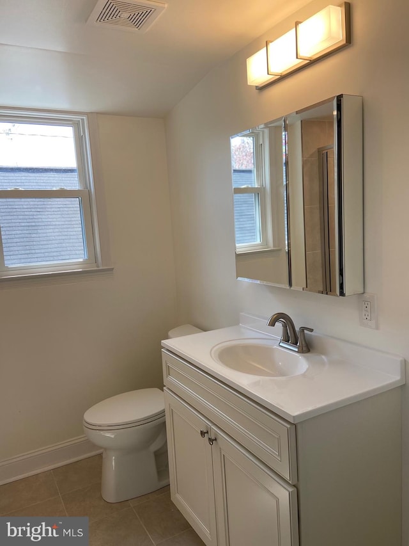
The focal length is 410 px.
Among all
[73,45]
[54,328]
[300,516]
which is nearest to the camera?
[300,516]

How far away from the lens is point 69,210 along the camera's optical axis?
8.80 ft

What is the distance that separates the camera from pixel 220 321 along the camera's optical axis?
2.45 metres

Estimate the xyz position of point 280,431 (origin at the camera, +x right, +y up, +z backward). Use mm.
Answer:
(224, -468, -1229)

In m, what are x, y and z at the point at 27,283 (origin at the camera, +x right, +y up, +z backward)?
(-1.06, -0.07, -2.50)

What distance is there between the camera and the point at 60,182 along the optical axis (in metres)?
2.66

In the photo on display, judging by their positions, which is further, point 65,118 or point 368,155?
point 65,118

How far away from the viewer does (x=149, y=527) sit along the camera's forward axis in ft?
6.73

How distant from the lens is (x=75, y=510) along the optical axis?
2203 millimetres

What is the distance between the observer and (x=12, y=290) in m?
2.46

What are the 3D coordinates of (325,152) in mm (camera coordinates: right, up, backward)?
(437, 434, -1497)

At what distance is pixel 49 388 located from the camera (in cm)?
262

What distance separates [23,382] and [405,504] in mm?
2122

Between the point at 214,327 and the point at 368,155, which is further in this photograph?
the point at 214,327

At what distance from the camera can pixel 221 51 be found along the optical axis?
6.53 ft

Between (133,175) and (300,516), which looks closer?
(300,516)

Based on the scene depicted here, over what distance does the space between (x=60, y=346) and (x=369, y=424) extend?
195 cm

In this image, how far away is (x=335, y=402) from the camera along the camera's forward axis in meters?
1.24

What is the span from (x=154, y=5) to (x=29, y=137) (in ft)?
4.59

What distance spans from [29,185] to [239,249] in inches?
55.8

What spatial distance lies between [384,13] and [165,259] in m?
1.97

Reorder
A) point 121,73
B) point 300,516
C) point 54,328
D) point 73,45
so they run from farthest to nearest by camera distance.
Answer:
point 54,328, point 121,73, point 73,45, point 300,516

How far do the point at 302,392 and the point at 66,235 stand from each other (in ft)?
6.33
